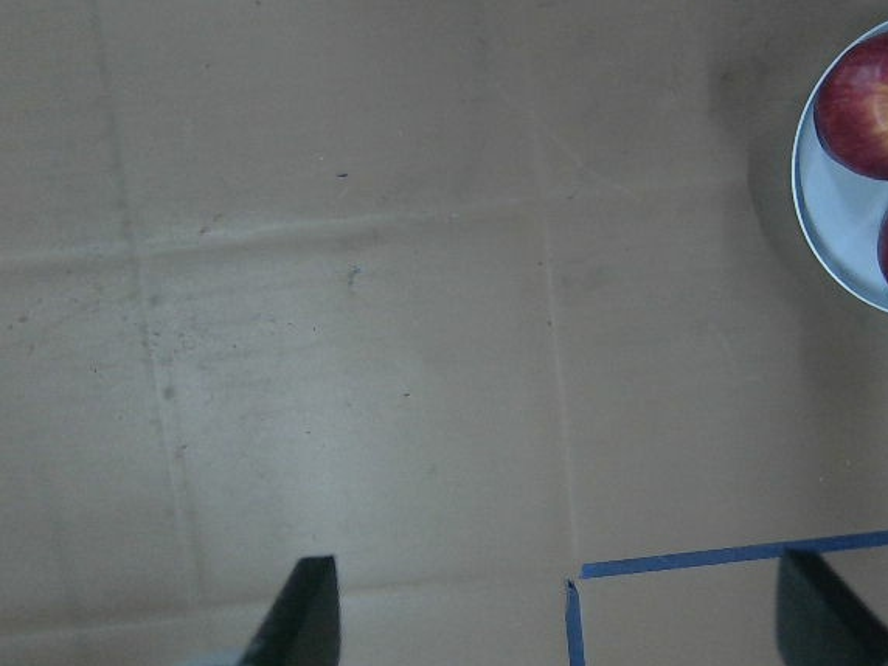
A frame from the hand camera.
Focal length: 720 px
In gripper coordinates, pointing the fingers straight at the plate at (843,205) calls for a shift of 19.7 cm right and 9.6 cm up.
